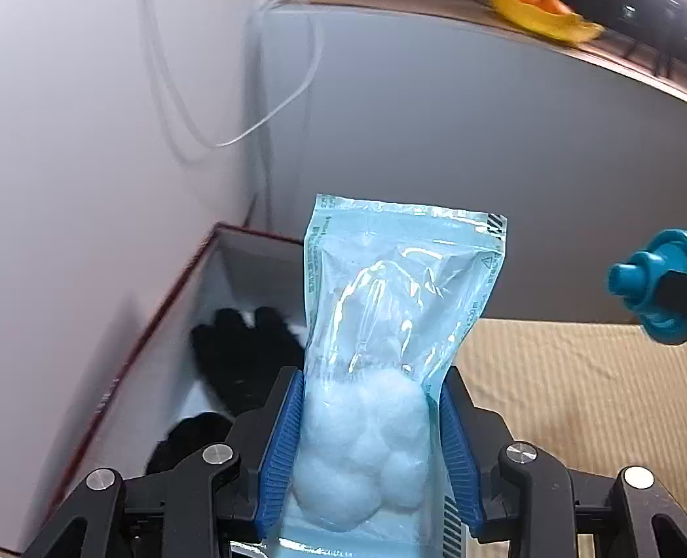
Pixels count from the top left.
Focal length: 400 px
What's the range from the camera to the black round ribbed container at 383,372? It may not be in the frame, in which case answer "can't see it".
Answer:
can't see it
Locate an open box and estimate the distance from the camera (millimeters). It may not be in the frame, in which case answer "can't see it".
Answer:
167,310, 247 millimetres
